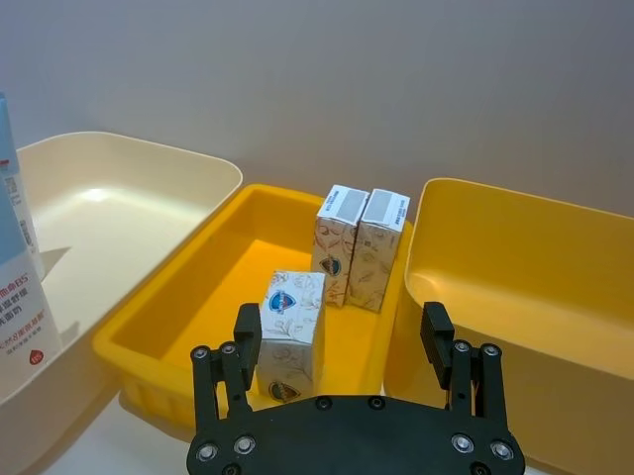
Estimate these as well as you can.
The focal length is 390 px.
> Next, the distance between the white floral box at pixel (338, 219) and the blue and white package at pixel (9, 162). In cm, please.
26.9
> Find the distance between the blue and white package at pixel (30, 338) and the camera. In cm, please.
24.8
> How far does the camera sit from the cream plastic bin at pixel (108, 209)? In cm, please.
47.9
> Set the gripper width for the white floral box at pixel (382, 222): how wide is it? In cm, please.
3.4
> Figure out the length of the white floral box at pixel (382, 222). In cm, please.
11.1
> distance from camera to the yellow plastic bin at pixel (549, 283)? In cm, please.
39.6
